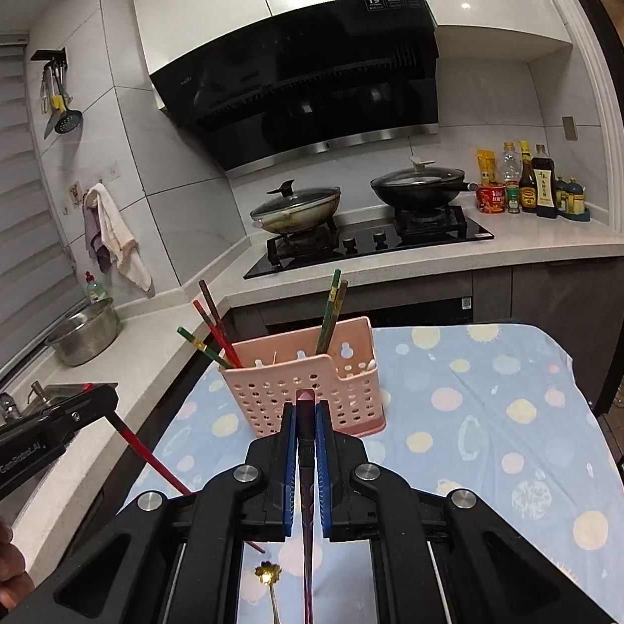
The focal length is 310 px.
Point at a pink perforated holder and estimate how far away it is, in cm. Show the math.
Location: (355, 396)
Opposite edges: (237, 402), (377, 373)
Apparent span = sqrt((377 - 237)**2 + (402 - 373)**2) = 143 px
Real span ~ 17.6 cm
Depth = focal length * real span / apparent span = 310 * 17.6 / 143 = 38.2 cm
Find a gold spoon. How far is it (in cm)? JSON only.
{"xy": [267, 573], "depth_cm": 24.9}
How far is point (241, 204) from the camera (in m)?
1.287
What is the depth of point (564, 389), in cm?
33.7
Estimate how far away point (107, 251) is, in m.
0.806
